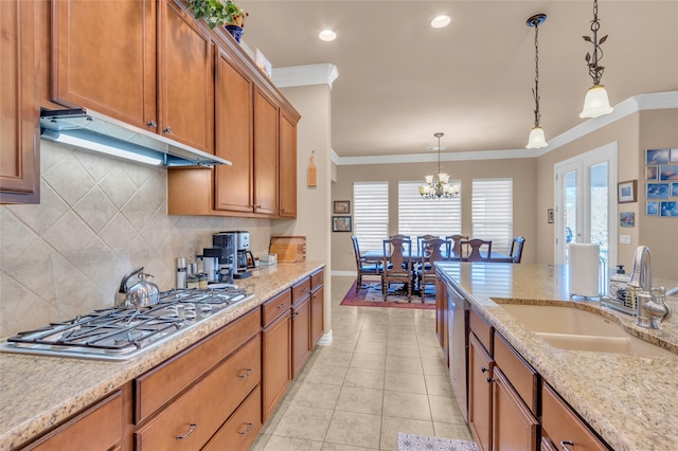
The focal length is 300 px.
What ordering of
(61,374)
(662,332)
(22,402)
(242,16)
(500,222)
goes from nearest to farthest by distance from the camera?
1. (22,402)
2. (61,374)
3. (662,332)
4. (242,16)
5. (500,222)

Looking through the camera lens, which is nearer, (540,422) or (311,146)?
(540,422)

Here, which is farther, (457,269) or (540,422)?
(457,269)

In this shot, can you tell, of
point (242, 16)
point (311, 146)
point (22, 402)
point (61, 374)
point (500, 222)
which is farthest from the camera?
point (500, 222)

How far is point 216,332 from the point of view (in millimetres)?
1308

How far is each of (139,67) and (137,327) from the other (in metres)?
1.07

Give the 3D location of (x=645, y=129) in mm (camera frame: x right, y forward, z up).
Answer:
(3977, 3932, 1243)

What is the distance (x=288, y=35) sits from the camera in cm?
270

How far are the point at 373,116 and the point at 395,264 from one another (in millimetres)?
2433

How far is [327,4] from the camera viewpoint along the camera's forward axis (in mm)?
2297

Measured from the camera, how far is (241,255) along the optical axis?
249 centimetres

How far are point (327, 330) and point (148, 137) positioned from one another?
8.65ft

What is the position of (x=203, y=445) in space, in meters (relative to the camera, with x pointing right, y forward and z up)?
(-0.55, 1.23, -0.89)

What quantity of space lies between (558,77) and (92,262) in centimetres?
457

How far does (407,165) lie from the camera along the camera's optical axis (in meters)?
7.39

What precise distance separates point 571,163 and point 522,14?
13.9ft

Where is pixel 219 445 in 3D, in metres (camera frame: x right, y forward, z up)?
(-0.53, 1.35, -0.98)

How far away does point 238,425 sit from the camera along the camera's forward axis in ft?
4.97

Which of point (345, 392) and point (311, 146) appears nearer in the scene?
point (345, 392)

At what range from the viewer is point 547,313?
1634mm

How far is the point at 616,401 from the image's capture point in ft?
2.28

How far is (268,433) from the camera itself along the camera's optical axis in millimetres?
1913

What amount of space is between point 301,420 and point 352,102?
12.2 feet
